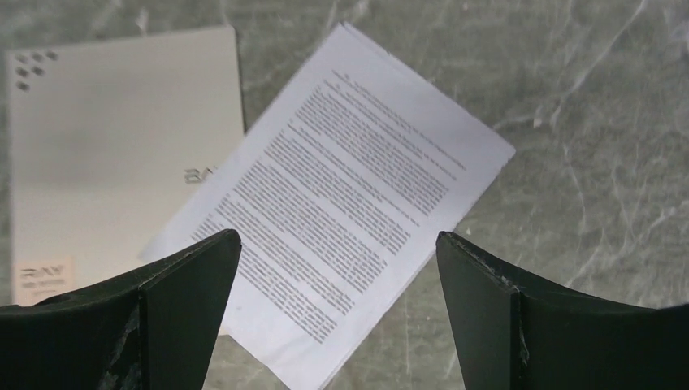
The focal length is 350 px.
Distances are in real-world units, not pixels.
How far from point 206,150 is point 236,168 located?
3.6 centimetres

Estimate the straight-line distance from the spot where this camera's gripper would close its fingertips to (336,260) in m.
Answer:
0.191

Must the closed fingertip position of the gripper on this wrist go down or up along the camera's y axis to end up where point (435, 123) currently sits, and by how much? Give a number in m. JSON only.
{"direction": "up", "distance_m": 0.085}

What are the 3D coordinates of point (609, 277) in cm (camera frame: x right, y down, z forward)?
(23.4, 7.6, 31.5)

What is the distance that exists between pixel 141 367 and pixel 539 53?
1.264ft

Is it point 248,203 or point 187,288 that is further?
point 248,203

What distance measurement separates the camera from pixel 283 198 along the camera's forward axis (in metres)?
0.343

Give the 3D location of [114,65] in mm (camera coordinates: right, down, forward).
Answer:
(-248, -134, 365)

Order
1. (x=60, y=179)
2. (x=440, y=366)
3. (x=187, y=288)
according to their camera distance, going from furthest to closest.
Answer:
(x=60, y=179)
(x=440, y=366)
(x=187, y=288)

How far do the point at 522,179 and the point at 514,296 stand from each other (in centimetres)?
27.9

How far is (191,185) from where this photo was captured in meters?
0.347

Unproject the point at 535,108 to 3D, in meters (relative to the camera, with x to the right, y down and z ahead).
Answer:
(0.175, -0.081, 0.332)

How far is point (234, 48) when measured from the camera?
0.360 m

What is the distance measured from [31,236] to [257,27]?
12.02 inches

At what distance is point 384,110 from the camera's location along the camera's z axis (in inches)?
13.52

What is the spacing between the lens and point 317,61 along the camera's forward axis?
352 millimetres

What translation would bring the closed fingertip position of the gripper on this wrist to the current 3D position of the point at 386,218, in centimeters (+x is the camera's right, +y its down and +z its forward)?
(3.9, 0.5, 18.5)

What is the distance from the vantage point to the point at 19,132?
0.354m

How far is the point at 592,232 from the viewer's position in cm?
31.9

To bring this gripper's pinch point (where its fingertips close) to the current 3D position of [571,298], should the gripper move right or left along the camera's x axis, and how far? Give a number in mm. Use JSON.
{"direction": "right", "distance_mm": 55}

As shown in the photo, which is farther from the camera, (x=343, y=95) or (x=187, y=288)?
(x=343, y=95)

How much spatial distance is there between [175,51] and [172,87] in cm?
3.9

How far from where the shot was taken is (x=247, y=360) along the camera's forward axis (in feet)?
1.099

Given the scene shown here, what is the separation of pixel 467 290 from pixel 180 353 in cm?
8.8

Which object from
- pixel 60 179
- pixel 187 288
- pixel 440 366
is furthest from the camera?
pixel 60 179

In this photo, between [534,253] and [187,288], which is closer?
[187,288]

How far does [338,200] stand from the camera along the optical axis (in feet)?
1.114
